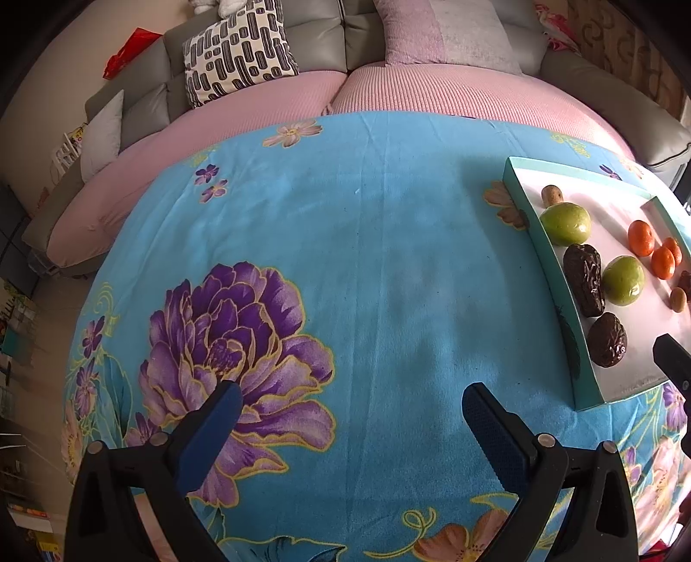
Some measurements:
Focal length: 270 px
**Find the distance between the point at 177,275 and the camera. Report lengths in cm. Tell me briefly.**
The point at 177,275 is at a depth of 22.1 centimeters.

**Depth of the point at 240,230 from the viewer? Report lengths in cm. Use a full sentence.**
From the lens, the point at 240,230 is about 23.8 centimeters away.

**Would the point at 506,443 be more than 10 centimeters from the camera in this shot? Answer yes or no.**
no

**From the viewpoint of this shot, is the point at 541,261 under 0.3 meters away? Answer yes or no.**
yes

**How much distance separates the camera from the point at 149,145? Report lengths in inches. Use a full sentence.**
In this image, the depth of the point at 149,145 is roughly 21.3 inches.

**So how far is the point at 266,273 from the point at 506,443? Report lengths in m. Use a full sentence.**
The segment joining the point at 266,273 and the point at 506,443 has a length of 0.195 meters.

